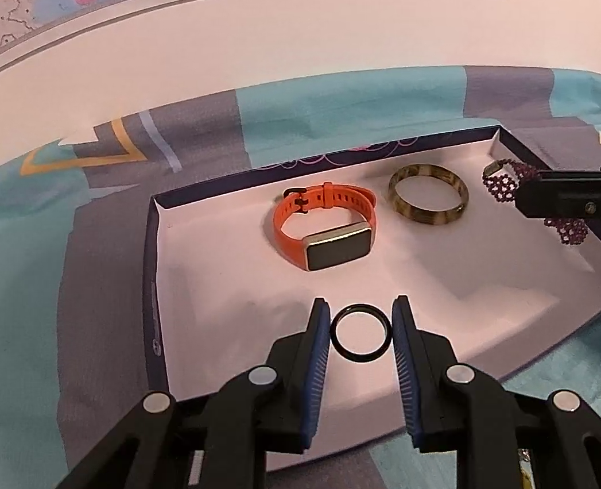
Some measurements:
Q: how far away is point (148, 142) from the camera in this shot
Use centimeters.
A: Roughly 30.5 cm.
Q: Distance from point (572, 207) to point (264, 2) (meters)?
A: Straight line: 0.288 m.
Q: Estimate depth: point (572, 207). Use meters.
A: Estimated at 0.120 m.
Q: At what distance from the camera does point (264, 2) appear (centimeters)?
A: It's 25.9 cm away.
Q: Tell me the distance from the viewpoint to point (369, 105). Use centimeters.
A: 33.6 cm from the camera.
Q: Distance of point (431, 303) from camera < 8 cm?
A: no
